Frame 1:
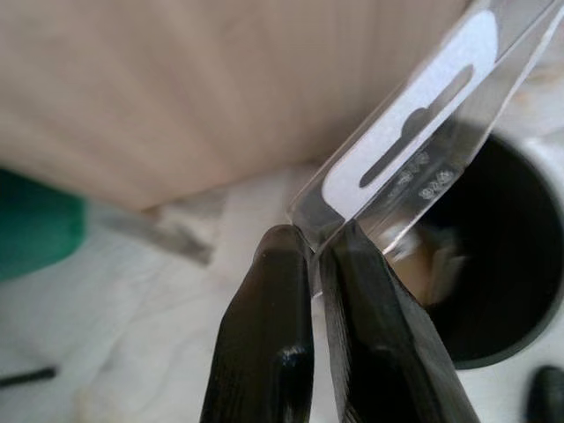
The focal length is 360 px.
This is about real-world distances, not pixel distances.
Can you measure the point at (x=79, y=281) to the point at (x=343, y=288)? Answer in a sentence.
The distance separating the point at (x=79, y=281) and the point at (x=343, y=288) is roughly 90.6 cm.
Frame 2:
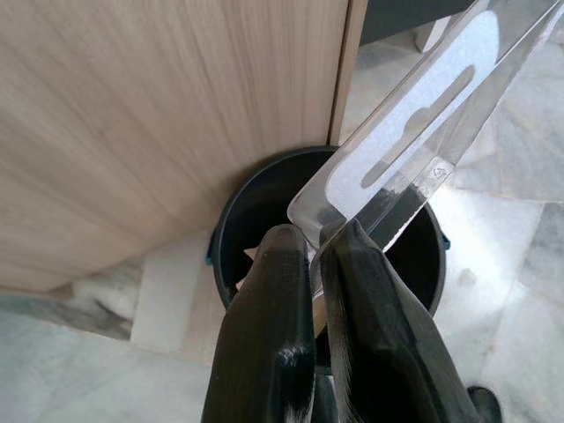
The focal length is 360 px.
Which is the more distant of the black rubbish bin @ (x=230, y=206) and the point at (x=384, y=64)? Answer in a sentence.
In this photo, of the black rubbish bin @ (x=230, y=206) and the point at (x=384, y=64), the more distant one is the point at (x=384, y=64).
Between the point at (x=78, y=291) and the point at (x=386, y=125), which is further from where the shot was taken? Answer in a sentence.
Given the point at (x=386, y=125) and the point at (x=78, y=291), the farther one from the lens is the point at (x=78, y=291).
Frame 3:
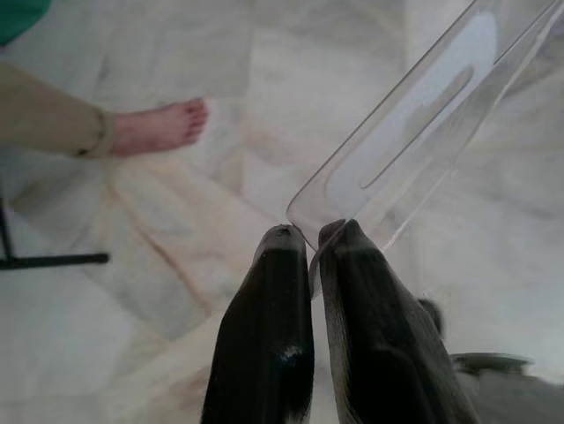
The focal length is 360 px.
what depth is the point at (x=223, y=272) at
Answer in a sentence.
From the viewpoint of this photo, the point at (x=223, y=272) is 73.6 cm away.
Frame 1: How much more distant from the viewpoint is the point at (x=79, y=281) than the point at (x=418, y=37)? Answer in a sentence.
Measured from the camera, the point at (x=79, y=281) sits behind the point at (x=418, y=37) by 38.4 cm.
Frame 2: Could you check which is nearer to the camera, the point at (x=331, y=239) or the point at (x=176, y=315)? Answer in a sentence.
Of the two, the point at (x=331, y=239) and the point at (x=176, y=315), the one nearest the camera is the point at (x=331, y=239).
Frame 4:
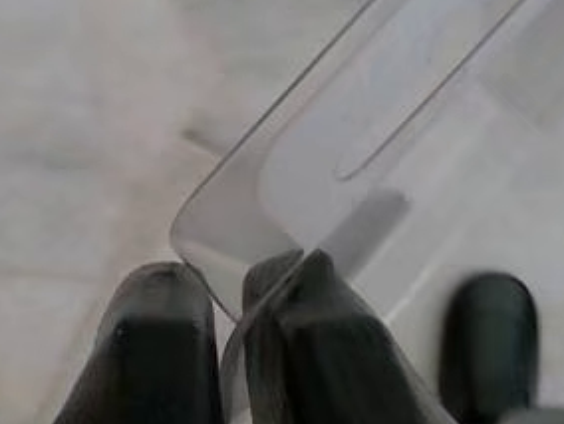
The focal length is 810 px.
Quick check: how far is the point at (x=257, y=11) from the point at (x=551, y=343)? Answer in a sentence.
A straight line from the point at (x=257, y=11) to the point at (x=551, y=343) would be 36.3 cm long.
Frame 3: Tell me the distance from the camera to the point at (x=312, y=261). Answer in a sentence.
From the lens, the point at (x=312, y=261) is about 8.8 cm away.
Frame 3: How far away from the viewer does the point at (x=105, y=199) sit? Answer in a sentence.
The point at (x=105, y=199) has a depth from the camera of 84.6 cm.
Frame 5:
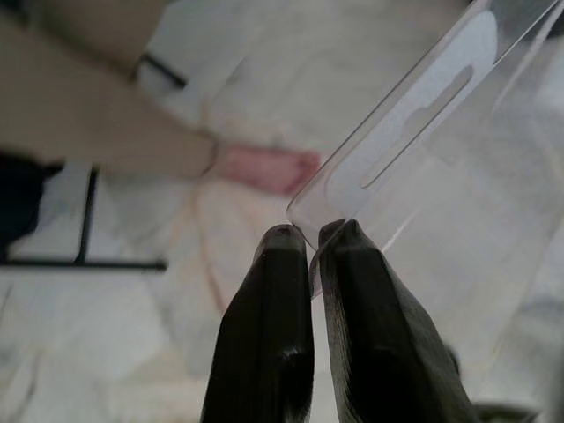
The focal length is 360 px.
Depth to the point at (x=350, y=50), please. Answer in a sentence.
The point at (x=350, y=50) sits 80.4 cm from the camera.
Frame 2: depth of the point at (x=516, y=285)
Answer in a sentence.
Measured from the camera, the point at (x=516, y=285) is 70.3 cm away.
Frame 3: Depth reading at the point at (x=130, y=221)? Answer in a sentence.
The distance from the camera to the point at (x=130, y=221) is 82.3 cm.
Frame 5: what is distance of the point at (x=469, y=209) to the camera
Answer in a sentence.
The point at (x=469, y=209) lies at roughly 66.8 cm from the camera.
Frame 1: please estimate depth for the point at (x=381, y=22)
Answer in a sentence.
The point at (x=381, y=22) has a depth from the camera of 39.3 cm.
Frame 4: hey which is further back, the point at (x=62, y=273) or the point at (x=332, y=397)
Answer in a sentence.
Of the pair the point at (x=62, y=273) and the point at (x=332, y=397), the one farther out is the point at (x=62, y=273).
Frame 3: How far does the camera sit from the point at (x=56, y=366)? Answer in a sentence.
The range from the camera to the point at (x=56, y=366) is 82.6 cm.
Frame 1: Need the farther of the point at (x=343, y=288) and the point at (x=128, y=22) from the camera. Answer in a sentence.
Between the point at (x=343, y=288) and the point at (x=128, y=22), the greater distance from the camera belongs to the point at (x=128, y=22).
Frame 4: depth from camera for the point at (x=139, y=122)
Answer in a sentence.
From where the picture was taken, the point at (x=139, y=122) is about 72.0 cm away.
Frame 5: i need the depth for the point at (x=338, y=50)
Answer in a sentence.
In camera coordinates, the point at (x=338, y=50) has a depth of 80.7 cm.
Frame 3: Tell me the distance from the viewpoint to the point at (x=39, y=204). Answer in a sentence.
The distance between the camera and the point at (x=39, y=204) comes out to 87.7 cm.
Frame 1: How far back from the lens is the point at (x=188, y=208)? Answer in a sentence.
The depth of the point at (x=188, y=208) is 81.4 cm.
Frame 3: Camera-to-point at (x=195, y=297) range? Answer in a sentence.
The z-distance from the camera to the point at (x=195, y=297) is 74.4 cm.
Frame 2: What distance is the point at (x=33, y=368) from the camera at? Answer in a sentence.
The point at (x=33, y=368) sits 71.0 cm from the camera.
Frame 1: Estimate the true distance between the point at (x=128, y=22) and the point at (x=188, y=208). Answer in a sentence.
The point at (x=128, y=22) and the point at (x=188, y=208) sit about 53.8 cm from each other.
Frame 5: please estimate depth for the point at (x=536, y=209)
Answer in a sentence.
The point at (x=536, y=209) appears at a camera distance of 64.4 cm.
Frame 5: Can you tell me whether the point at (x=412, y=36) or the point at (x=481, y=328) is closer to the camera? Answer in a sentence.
Measured from the camera, the closer of the point at (x=412, y=36) and the point at (x=481, y=328) is the point at (x=481, y=328).
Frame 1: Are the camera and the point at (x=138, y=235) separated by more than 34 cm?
Yes
